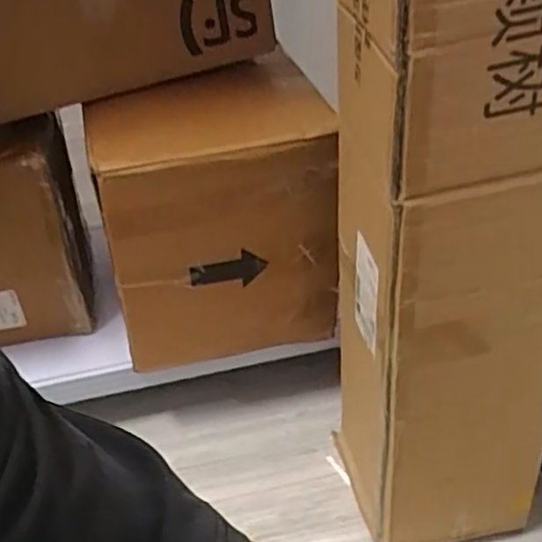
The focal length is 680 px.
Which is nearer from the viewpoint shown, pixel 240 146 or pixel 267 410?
pixel 240 146

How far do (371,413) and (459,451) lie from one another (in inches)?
12.40

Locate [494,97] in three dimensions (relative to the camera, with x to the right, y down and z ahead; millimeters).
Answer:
(171, -133, 539)

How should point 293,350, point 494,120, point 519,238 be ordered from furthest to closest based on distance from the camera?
point 293,350, point 519,238, point 494,120

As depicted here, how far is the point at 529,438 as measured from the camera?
0.78 meters

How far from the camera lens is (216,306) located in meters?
0.91

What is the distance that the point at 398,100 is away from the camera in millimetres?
525

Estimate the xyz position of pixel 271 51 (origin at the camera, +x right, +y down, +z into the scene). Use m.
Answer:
(0.000, -0.292, 0.917)

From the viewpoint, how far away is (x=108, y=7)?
826mm

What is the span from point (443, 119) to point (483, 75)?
0.04 meters

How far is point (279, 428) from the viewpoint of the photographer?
1.07 metres

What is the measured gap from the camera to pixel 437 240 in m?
0.59

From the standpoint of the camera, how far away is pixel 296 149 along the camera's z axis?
800mm

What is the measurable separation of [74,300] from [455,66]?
670 millimetres

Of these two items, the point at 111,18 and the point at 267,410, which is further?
the point at 267,410

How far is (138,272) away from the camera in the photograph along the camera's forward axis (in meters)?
0.86

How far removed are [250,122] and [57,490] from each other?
0.64 meters

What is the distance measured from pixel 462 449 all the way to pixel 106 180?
502mm

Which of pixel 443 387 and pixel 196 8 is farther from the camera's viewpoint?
pixel 196 8

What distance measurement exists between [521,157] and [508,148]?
0.051 feet

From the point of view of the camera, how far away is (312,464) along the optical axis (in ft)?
3.35

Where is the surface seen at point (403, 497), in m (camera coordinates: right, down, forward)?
(0.158, 0.272, 0.810)

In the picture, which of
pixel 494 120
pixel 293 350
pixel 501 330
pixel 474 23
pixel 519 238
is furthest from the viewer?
pixel 293 350
